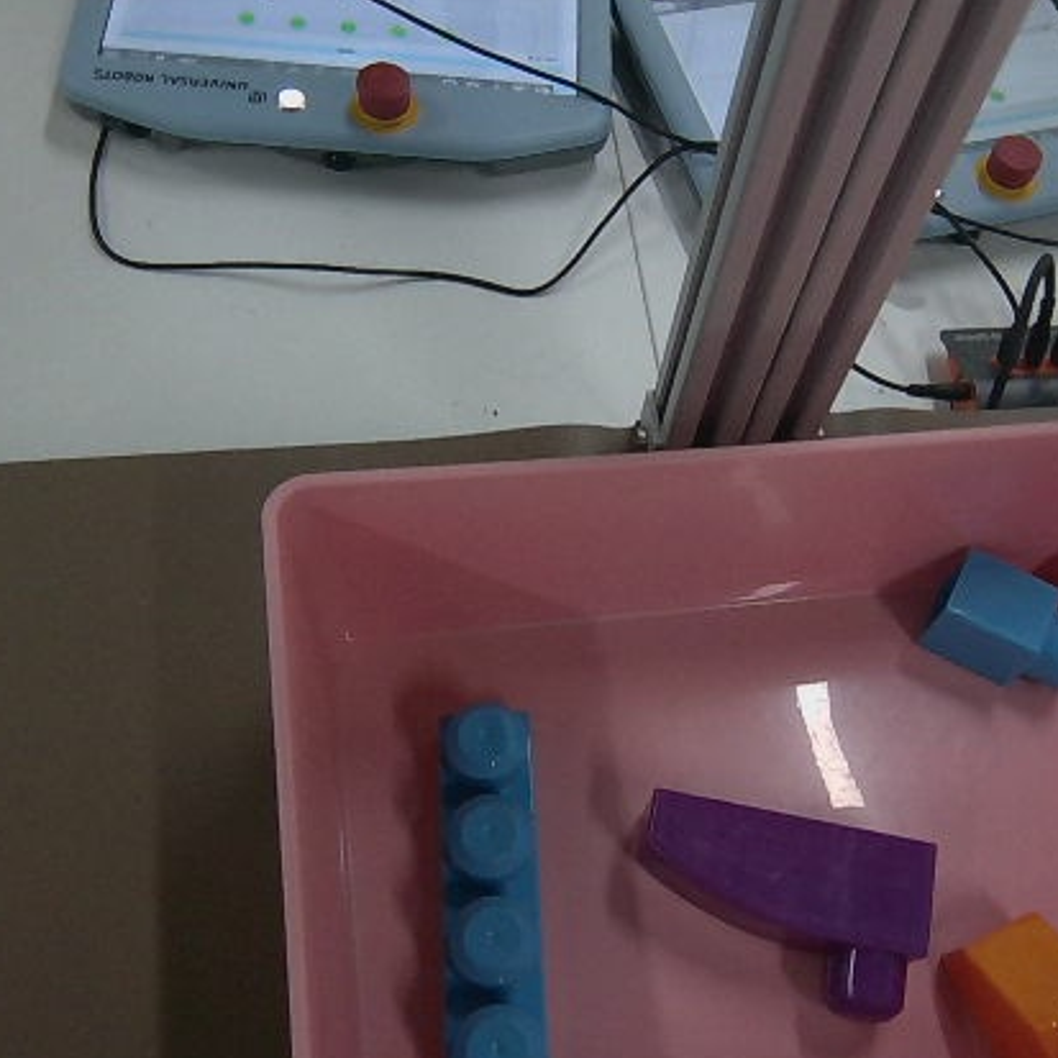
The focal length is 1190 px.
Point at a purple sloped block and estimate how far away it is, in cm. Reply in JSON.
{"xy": [790, 874], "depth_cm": 38.4}
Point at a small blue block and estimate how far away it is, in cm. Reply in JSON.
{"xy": [1005, 623], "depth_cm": 43.5}
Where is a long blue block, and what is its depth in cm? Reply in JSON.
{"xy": [498, 903], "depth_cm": 36.3}
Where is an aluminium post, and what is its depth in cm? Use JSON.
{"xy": [803, 221], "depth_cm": 35.5}
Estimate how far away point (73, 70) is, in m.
0.64
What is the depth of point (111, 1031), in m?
0.37
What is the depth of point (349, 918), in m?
0.39
